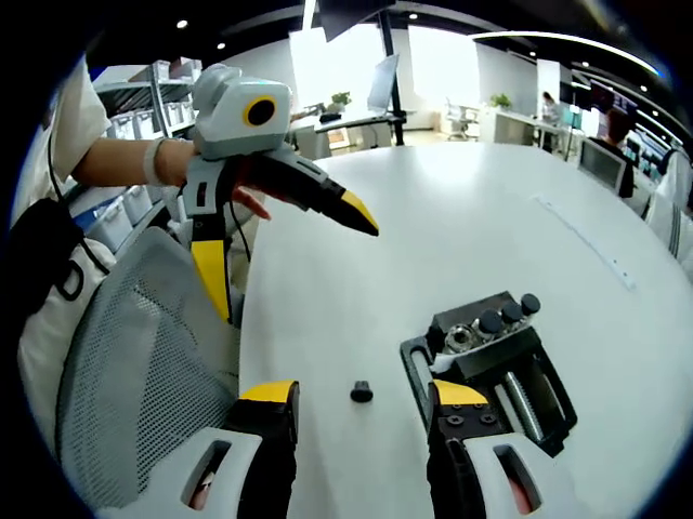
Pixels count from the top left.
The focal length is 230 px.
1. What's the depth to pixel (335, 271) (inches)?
11.4 inches.
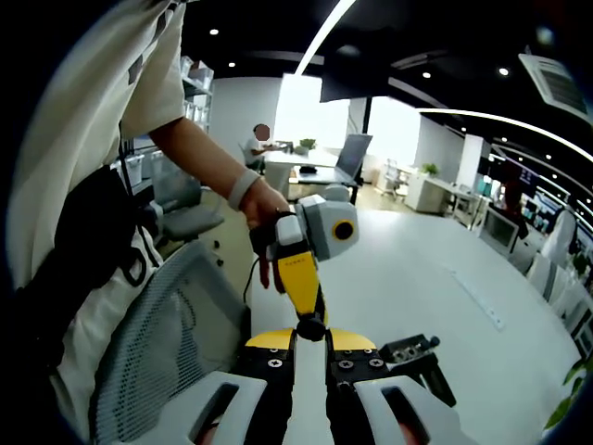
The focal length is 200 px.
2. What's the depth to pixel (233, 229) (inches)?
83.5 inches.
